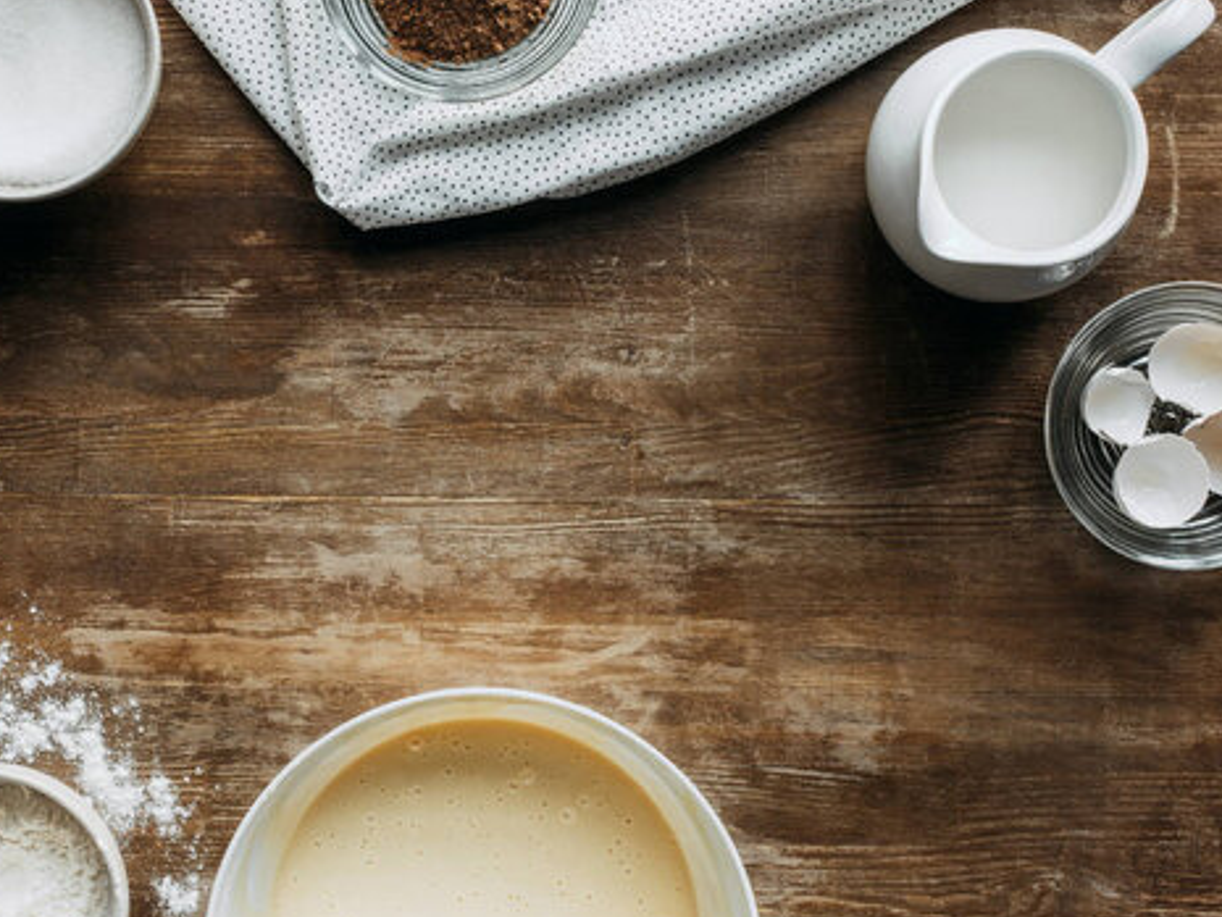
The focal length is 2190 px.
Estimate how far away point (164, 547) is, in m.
0.954
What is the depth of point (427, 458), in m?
0.951
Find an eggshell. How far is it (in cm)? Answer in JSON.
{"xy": [1162, 482], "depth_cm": 91.8}
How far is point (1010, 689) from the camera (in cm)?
94.6
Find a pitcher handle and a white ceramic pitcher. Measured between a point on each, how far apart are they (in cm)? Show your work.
Pitcher handle: at (1160, 35), depth: about 86.9 cm
White ceramic pitcher: at (1020, 153), depth: about 90.2 cm
Difference across the image: about 6.4 cm
Depth difference = 90.2 - 86.9 = 3.3 cm
Distance = sqrt(difference across the image^2 + depth difference^2) = sqrt(6.4^2 + 3.3^2) = 7.2 cm
